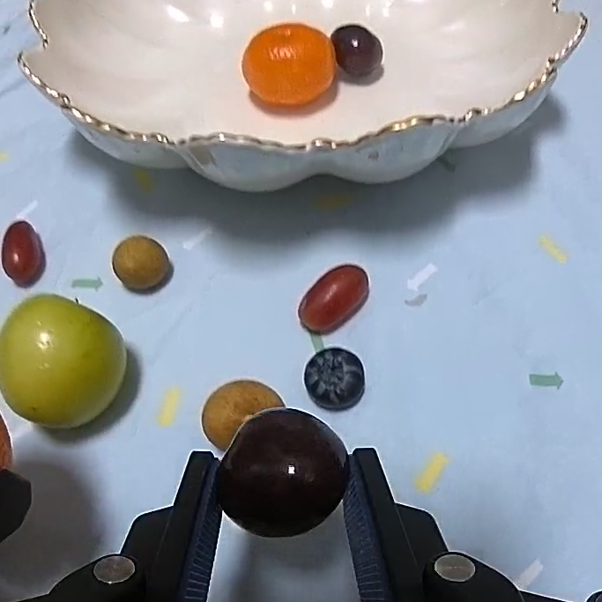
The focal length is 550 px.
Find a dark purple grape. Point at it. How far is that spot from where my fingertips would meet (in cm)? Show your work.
Where the fingertips would meet: pixel (285, 473), depth ~ 12.9 cm
Dark purple grape: pixel (282, 472), depth ~ 10.7 cm
Ahead = object depth - fingertip depth = 10.7 - 12.9 = -2.2 cm
Right of the fingertips ~ -0.1 cm
Down from the fingertips ~ -0.6 cm
Distance = sqrt(ahead**2 + right**2 + down**2) = sqrt((-2.2)**2 + (-0.1)**2 + (-0.6)**2) = 2.3 cm
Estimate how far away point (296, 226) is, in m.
0.23
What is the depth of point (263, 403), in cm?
17.5
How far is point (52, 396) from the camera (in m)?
0.17
